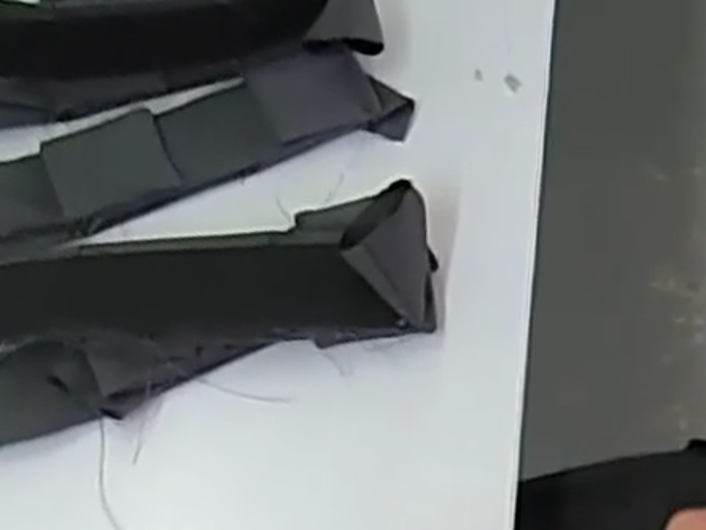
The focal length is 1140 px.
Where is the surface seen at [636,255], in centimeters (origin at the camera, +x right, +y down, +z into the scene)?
(38.3, -1.2, 155.6)

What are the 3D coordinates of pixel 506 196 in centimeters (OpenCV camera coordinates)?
(6.7, -3.0, 50.7)

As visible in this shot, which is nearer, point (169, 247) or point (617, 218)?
point (169, 247)

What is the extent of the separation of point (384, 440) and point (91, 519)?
117mm

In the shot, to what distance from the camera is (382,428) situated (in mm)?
445

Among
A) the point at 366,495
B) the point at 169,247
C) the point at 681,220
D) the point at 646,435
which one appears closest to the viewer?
the point at 366,495

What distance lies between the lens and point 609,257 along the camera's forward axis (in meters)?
1.55

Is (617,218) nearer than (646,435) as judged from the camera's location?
No

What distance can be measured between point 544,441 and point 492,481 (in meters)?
1.14

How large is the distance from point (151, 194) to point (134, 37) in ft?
0.26

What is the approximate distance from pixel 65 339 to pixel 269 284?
8.5 centimetres

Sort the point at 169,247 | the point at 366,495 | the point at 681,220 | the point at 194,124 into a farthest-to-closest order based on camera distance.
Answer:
the point at 681,220 > the point at 194,124 > the point at 169,247 > the point at 366,495

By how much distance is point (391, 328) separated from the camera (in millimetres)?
457

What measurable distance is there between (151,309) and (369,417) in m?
0.10

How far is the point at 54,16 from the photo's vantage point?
51.1cm

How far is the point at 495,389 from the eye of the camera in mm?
453

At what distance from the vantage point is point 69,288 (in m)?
0.46

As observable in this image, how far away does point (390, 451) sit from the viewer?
44.0cm

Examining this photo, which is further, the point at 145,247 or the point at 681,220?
the point at 681,220

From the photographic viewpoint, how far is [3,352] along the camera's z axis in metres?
0.45

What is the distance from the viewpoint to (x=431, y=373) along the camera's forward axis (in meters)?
0.46

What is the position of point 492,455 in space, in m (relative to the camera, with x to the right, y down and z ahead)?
(0.053, 0.073, 0.436)

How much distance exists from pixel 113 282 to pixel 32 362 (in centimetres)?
4.6
